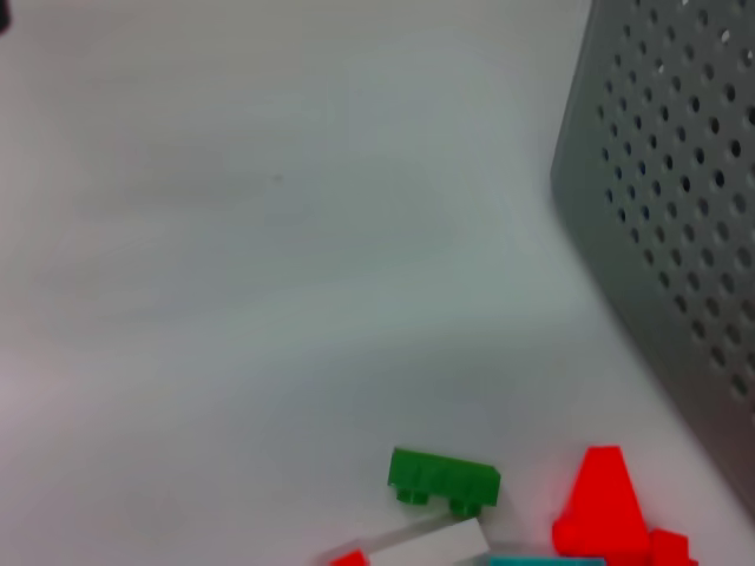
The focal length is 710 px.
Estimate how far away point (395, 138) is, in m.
0.34
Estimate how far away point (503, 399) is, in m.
0.24
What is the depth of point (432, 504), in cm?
21.5
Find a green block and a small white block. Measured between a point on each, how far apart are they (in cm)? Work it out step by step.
Green block: pixel (418, 474), depth ≈ 20.9 cm
Small white block: pixel (457, 543), depth ≈ 19.9 cm
Difference in the image plane ≈ 1.9 cm
Depth difference = 20.9 - 19.9 = 1.0 cm
Total distance = √(difference in the image plane² + depth difference²) = √(1.9² + 1.0²) = 2.1 cm
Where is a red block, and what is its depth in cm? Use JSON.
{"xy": [602, 525], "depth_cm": 19.8}
